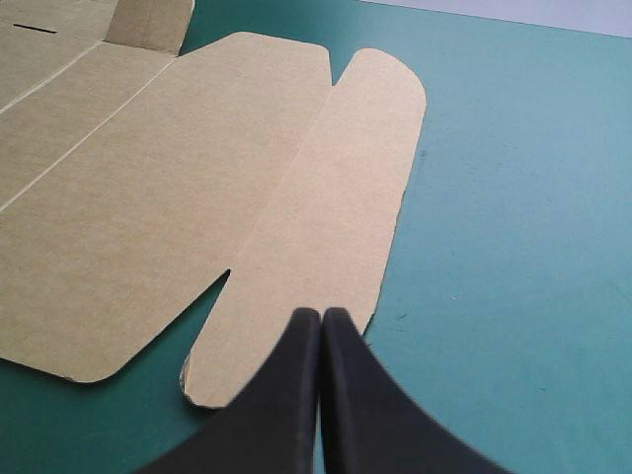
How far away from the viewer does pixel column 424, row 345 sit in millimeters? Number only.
301
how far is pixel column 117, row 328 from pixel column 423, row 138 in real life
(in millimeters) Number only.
313
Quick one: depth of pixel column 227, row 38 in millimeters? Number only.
598
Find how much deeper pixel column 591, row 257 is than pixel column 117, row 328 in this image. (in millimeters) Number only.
67
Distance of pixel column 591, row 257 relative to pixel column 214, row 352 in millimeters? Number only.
277
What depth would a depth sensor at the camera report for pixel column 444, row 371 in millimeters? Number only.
288
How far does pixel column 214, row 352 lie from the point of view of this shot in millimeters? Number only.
288
